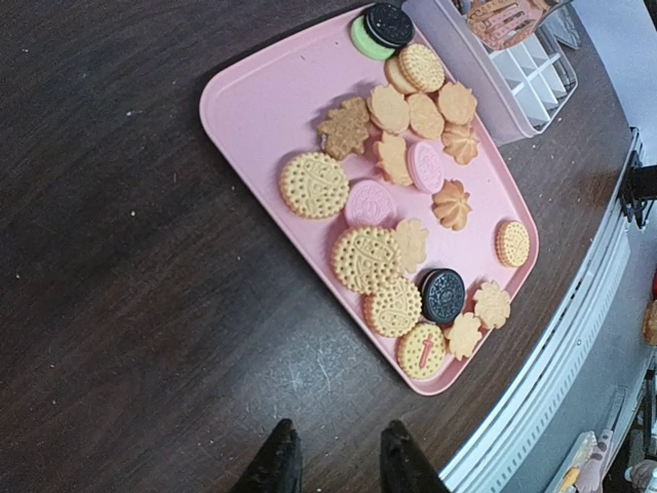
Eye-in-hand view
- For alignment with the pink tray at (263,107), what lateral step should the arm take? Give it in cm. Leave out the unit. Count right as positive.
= -5
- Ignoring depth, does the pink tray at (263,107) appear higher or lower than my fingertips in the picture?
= higher
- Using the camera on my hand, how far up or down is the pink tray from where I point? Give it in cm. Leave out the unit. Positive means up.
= +9
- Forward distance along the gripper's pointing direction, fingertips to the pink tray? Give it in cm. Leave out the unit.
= 18
